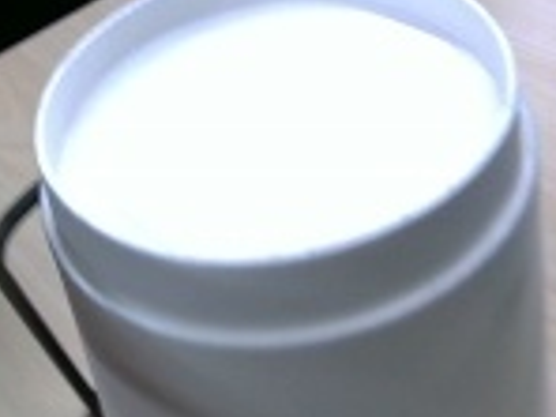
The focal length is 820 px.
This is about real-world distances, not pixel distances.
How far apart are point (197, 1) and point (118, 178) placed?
1.39 inches

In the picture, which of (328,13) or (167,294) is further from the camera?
(328,13)

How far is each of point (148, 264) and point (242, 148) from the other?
2.4 centimetres

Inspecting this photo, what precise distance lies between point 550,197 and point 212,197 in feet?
1.122

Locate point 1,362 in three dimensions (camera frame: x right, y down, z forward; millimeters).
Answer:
(-132, 73, 384)

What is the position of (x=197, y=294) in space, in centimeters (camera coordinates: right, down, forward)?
(-0.9, 0.9, 8.6)

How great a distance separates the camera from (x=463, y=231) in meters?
0.089

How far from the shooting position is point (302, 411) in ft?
0.314

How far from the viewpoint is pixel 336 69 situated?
0.367ft

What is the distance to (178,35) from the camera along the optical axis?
122 millimetres

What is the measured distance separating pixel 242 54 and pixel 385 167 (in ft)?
0.102

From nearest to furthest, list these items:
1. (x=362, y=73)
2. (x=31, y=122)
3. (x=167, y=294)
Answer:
(x=167, y=294) → (x=362, y=73) → (x=31, y=122)

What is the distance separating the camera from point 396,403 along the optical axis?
0.098m

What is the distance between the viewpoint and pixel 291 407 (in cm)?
9.5

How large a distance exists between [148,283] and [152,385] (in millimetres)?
18

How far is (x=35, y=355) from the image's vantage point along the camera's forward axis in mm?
385

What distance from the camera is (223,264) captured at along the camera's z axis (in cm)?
8.3

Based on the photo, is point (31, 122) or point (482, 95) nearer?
point (482, 95)

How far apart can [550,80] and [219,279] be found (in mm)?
425

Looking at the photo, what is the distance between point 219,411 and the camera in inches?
3.85

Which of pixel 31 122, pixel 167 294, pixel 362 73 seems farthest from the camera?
pixel 31 122

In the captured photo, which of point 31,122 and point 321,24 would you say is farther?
point 31,122

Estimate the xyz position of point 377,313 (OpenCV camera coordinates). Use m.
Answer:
(0.010, 0.011, 0.087)
